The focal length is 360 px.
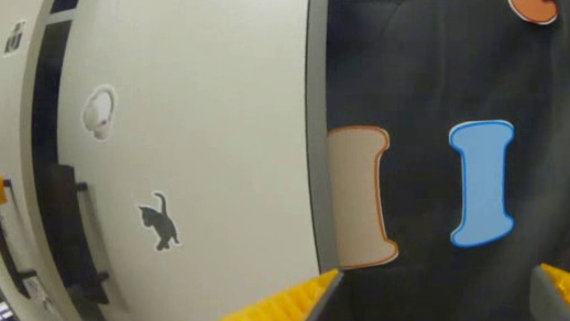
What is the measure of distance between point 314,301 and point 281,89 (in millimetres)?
200

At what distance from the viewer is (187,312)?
31.1 centimetres

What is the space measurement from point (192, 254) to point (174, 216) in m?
0.040

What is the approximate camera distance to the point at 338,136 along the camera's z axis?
0.675 m

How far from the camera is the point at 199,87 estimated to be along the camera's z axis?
11.55 inches

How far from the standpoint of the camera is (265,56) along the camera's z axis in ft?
0.938

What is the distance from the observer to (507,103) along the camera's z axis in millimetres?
632

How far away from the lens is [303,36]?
282mm

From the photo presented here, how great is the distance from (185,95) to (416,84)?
1.657 feet

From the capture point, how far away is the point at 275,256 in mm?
298

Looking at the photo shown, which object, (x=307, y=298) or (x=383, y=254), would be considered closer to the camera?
(x=307, y=298)

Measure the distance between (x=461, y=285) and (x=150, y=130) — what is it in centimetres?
73.7

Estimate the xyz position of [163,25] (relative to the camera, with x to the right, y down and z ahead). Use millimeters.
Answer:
(-123, -129, 295)

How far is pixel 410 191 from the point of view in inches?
26.70

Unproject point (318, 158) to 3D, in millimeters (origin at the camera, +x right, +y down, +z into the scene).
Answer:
(27, -2, 286)

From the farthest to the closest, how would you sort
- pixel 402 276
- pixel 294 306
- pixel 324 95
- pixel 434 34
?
pixel 402 276 → pixel 434 34 → pixel 324 95 → pixel 294 306

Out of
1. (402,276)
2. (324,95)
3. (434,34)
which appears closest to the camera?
(324,95)

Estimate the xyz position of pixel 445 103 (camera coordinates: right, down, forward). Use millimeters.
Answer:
(318, -130, 646)

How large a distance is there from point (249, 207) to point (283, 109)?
95 mm

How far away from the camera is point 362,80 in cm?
65.6

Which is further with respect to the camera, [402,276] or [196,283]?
[402,276]

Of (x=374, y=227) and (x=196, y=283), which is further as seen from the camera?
(x=374, y=227)

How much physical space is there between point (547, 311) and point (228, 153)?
254 millimetres
